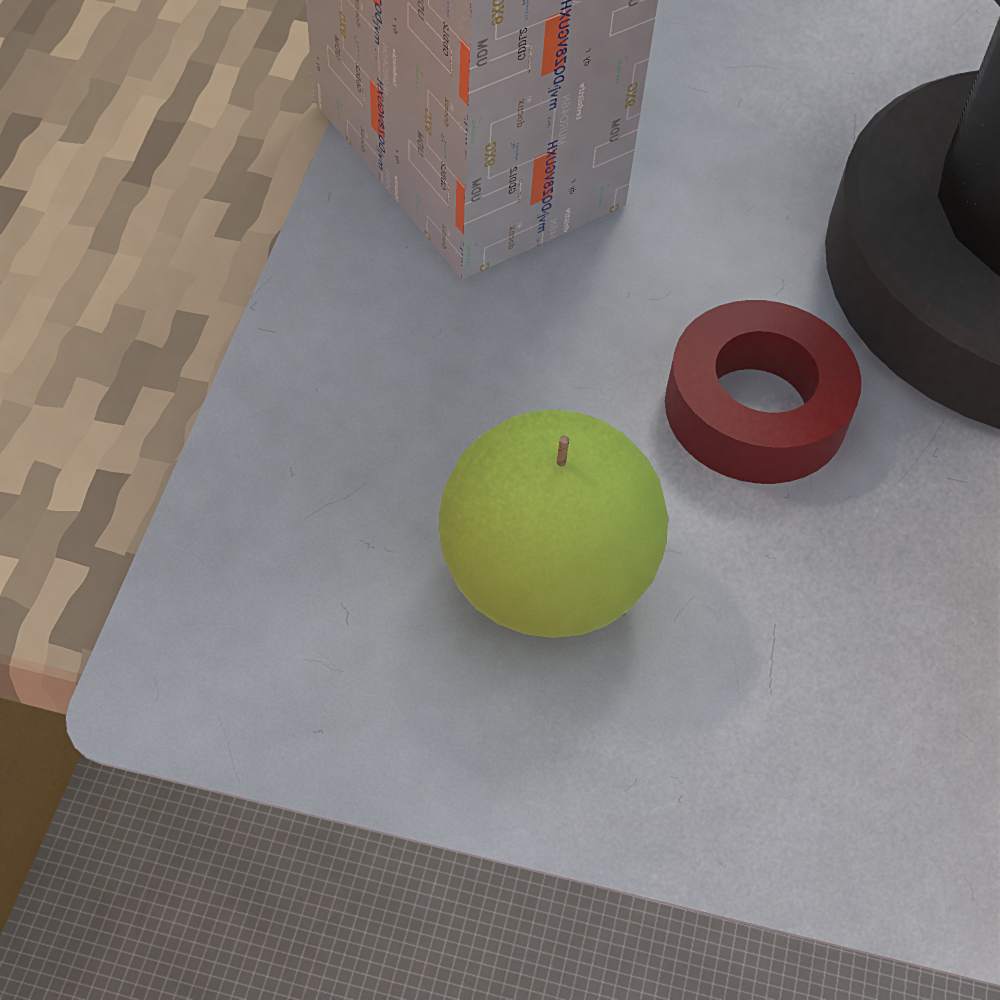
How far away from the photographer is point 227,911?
3.820ft

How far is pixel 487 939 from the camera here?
116.1cm

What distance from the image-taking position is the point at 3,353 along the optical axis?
0.481 metres

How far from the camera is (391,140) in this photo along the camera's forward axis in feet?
1.653

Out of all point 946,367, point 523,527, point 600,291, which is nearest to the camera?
point 523,527

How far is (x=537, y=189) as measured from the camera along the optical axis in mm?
492

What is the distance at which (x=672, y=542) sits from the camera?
45.1cm

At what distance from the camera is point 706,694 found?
423 mm

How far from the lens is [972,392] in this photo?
0.468 metres

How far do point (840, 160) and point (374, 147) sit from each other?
168mm

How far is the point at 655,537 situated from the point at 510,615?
0.044 m

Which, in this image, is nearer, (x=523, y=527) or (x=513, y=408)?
(x=523, y=527)

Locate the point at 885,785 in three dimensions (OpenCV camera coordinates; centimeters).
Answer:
(10.4, 7.7, 41.0)

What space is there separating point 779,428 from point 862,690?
0.082 m

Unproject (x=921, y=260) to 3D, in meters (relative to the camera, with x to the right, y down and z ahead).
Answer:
(0.131, -0.075, 0.472)

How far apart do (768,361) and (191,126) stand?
22.3 cm

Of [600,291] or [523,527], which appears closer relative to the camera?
[523,527]

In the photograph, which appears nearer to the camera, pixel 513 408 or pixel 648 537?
pixel 648 537

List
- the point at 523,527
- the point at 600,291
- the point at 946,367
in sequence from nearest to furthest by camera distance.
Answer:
the point at 523,527, the point at 946,367, the point at 600,291

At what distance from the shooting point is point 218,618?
16.92 inches

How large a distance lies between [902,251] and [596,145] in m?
0.103

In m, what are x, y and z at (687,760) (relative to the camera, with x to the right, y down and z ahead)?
(0.051, 0.071, 0.412)

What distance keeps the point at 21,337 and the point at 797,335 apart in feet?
0.808
